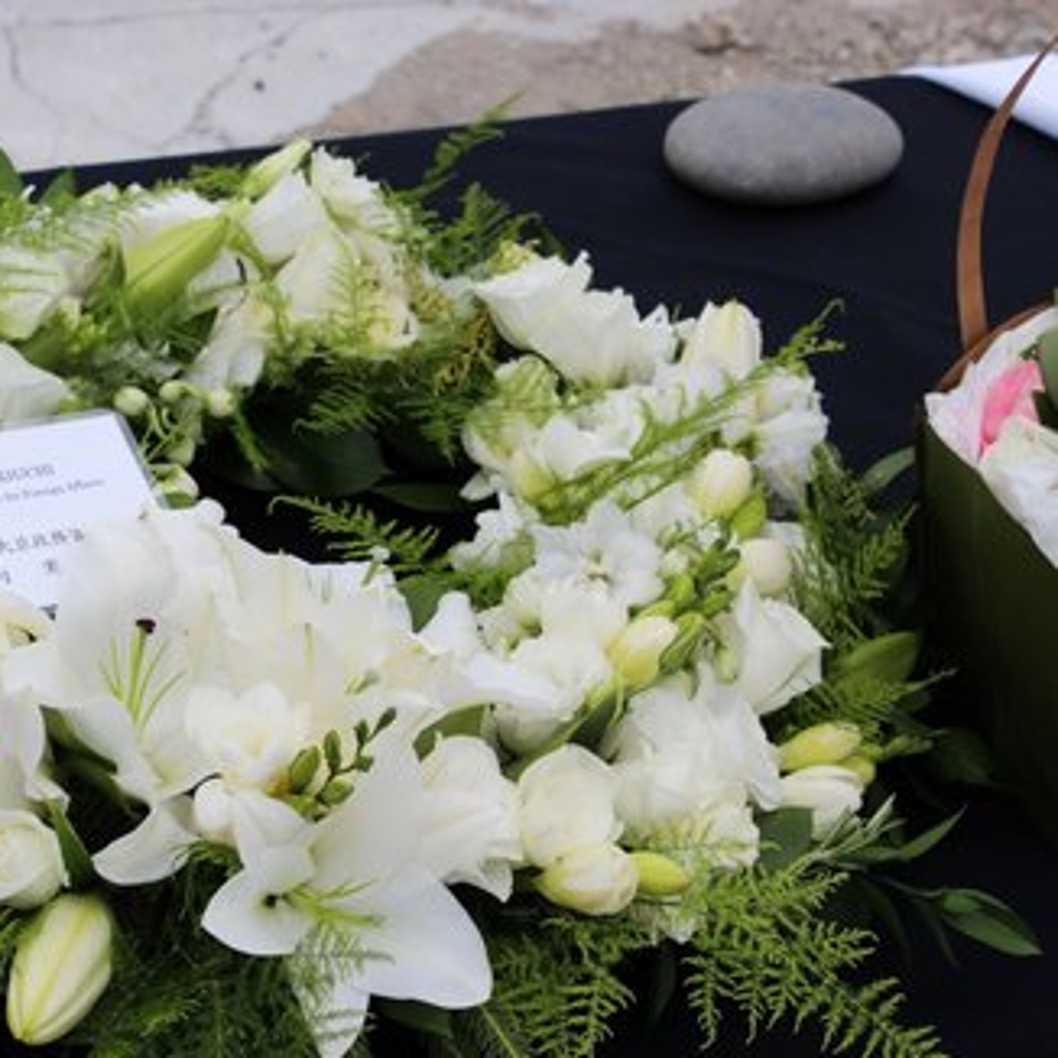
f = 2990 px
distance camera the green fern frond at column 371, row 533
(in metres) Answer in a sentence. The distance between the lens and the green fern frond at column 371, row 533 is 1.030 metres.
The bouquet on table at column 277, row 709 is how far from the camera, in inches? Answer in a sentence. The bouquet on table at column 277, row 709 lies at roughly 36.5 inches from the camera.
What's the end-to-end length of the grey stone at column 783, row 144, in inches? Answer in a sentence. The estimated length of the grey stone at column 783, row 144 is 4.6 inches.
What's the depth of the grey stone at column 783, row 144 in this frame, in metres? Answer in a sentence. The distance from the camera to the grey stone at column 783, row 144 is 1.452 metres.
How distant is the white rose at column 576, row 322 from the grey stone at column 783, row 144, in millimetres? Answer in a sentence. Measured in 3D, the distance from the grey stone at column 783, row 144 to the white rose at column 576, row 322 is 329 millimetres.
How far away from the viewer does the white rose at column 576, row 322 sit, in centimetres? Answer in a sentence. From the lens, the white rose at column 576, row 322 is about 117.1 centimetres away.
